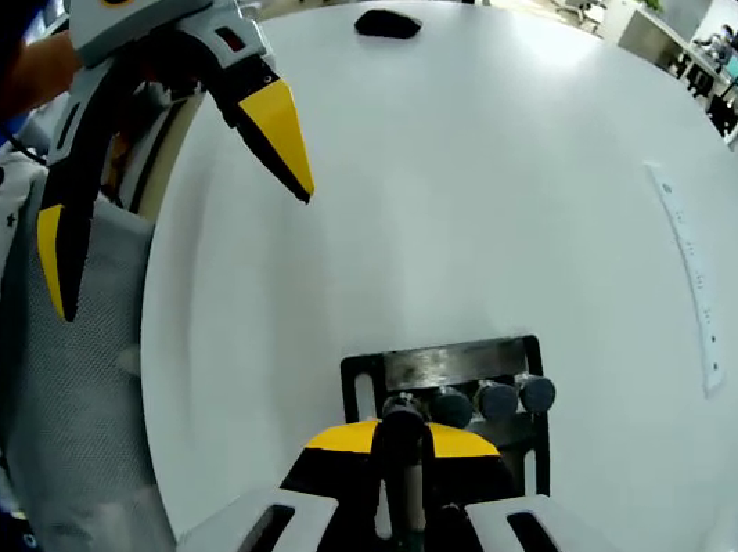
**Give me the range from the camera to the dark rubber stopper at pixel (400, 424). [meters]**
0.115

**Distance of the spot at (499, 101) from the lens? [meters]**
0.261

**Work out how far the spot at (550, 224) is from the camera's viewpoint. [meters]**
0.210

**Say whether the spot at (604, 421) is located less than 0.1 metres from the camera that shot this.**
No.

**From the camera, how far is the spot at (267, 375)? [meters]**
0.191

